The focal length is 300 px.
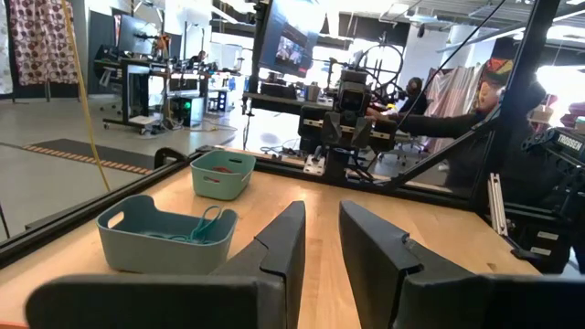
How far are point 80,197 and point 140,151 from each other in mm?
1251

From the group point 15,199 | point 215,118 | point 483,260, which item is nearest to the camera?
point 483,260

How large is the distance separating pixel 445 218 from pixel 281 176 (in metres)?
0.393

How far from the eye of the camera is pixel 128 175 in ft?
8.898

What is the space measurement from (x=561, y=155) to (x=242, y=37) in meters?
4.835

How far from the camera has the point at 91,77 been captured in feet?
14.578

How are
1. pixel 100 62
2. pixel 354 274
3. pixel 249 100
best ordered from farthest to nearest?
pixel 100 62, pixel 249 100, pixel 354 274

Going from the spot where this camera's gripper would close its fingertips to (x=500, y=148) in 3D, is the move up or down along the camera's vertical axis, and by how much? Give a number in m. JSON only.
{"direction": "up", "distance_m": 0.064}

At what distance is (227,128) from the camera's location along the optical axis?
4785mm

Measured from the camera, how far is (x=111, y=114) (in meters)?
4.415

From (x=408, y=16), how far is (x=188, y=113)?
3688 millimetres

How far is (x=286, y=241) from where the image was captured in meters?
0.073

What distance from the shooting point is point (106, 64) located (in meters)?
4.143

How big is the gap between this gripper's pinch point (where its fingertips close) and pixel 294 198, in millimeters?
530

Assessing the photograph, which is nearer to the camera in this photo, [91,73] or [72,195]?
[72,195]

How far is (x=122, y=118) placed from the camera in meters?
4.230

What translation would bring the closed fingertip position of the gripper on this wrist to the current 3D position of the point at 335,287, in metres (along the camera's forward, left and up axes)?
(0.271, -0.043, -0.135)

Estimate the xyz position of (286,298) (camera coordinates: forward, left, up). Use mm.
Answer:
(60, 2, -27)

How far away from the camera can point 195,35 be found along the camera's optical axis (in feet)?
15.198

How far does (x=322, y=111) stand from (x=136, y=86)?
4437 mm

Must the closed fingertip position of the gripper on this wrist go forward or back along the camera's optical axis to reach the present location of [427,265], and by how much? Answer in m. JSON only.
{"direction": "back", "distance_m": 0.048}

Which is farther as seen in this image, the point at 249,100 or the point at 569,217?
the point at 249,100

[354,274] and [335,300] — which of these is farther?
[335,300]

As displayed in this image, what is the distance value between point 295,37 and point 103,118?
388.6 cm

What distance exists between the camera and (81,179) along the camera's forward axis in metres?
2.475

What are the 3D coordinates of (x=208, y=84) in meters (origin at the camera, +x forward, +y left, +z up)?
(5.010, 1.458, 1.414)

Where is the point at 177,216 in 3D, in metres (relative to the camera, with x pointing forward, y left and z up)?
(0.416, 0.165, -0.068)
